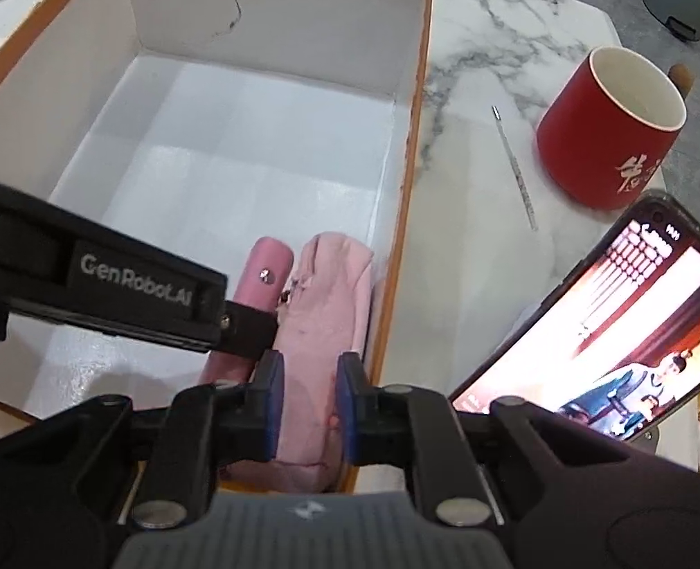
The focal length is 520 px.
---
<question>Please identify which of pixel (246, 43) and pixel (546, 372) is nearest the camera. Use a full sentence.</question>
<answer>Weighing pixel (246, 43) against pixel (546, 372) for camera distance, the nearer is pixel (546, 372).</answer>
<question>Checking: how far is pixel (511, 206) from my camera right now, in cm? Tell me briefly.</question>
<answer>Looking through the camera, pixel (511, 206) is about 33.5 cm away.</answer>
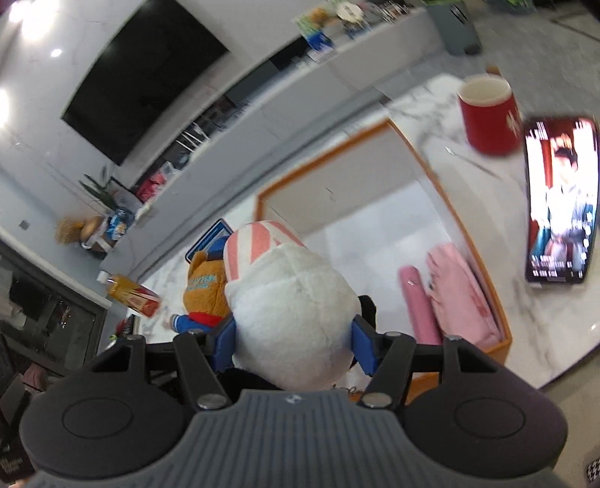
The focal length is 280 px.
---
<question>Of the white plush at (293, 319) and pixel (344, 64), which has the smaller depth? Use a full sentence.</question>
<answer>Of the two, the white plush at (293, 319) and pixel (344, 64), the one nearest the camera is the white plush at (293, 319).</answer>
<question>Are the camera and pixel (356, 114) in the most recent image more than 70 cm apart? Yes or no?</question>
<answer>Yes.</answer>
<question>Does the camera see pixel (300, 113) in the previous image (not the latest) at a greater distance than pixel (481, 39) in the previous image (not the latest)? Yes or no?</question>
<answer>No.</answer>
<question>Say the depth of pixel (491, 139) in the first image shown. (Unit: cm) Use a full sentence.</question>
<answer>Pixel (491, 139) in the first image shown lies at roughly 36.0 cm from the camera.</answer>
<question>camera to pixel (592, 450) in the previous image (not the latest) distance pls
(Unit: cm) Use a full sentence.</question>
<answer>The distance between the lens and pixel (592, 450) in the previous image (not the latest) is 7.4 cm.</answer>
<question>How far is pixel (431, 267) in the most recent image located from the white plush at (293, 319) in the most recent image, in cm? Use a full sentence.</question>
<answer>The real-world distance between pixel (431, 267) in the most recent image and the white plush at (293, 319) in the most recent image is approximately 16.4 cm.</answer>
